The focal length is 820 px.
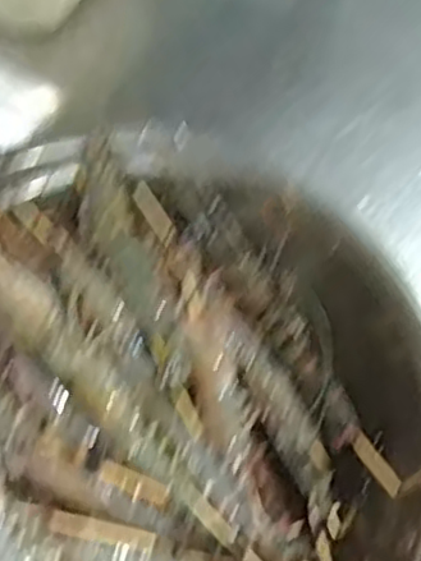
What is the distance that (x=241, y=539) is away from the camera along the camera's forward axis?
406 mm

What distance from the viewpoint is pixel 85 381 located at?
414mm

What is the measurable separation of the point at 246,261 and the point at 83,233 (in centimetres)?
9.5

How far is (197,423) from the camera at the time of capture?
42.4 cm

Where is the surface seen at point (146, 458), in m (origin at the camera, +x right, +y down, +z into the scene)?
(-0.032, 0.090, 0.410)

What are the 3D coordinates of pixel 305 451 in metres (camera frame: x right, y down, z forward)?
(0.052, 0.095, 0.445)

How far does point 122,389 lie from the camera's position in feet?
1.362

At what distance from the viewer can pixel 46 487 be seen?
0.414 m

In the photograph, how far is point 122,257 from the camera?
1.505 feet

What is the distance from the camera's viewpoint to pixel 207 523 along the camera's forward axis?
1.332ft

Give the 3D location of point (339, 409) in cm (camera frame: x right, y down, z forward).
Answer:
(7.1, 7.2, 44.9)

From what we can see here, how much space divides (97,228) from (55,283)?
0.045 m

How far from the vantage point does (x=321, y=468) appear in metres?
0.450

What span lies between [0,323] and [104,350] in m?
0.060

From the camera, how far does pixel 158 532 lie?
1.371 feet

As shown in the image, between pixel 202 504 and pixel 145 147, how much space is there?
21.1 centimetres

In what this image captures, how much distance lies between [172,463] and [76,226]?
0.153 metres
